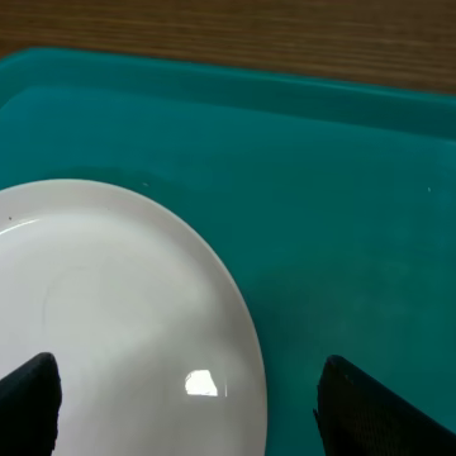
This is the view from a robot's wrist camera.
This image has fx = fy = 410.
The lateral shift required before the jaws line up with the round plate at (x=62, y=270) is 60 mm left.
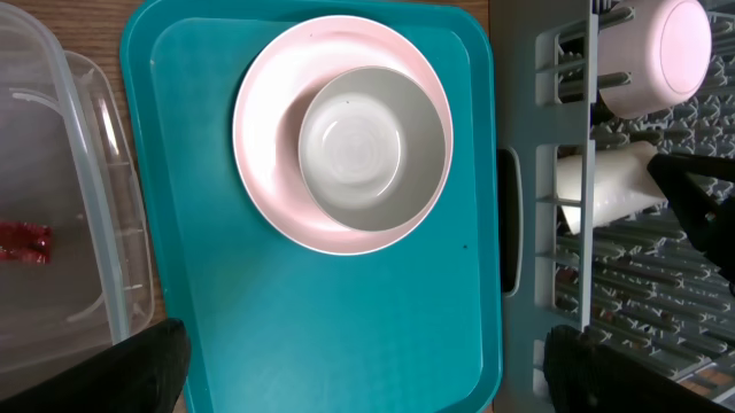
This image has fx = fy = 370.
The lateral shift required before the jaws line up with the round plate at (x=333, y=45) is 28 mm left.
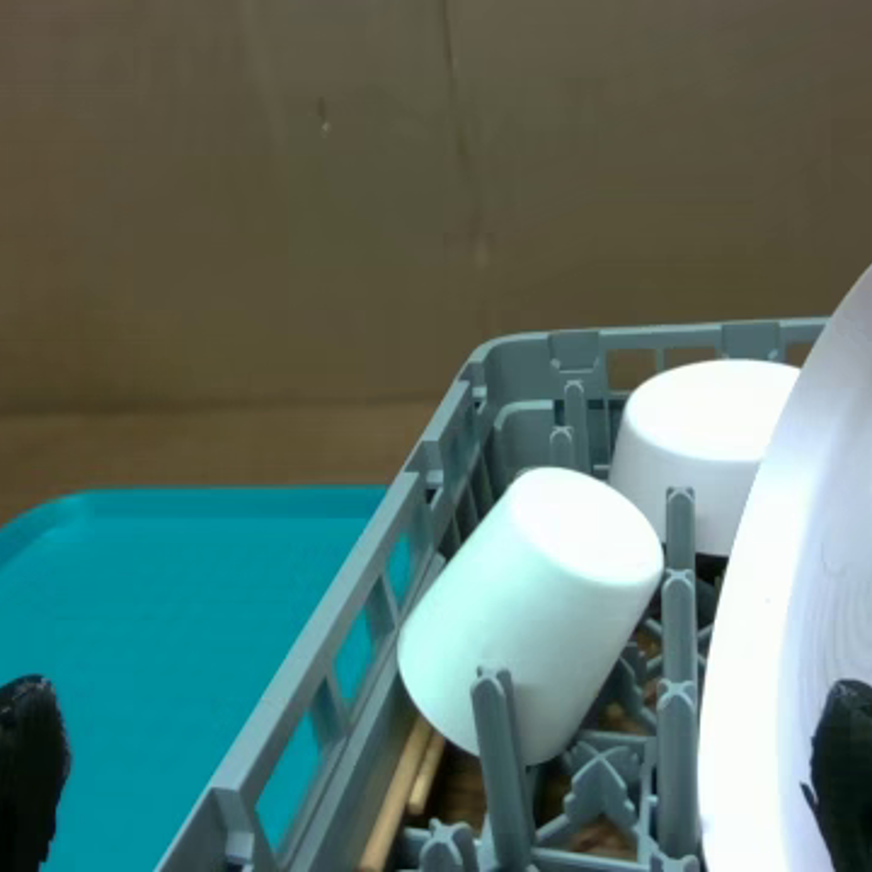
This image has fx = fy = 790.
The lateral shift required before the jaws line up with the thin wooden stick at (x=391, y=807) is 16 mm left.
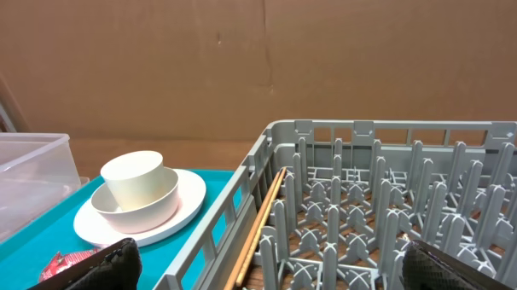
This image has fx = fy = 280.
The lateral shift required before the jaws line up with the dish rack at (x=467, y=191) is 232 mm right.
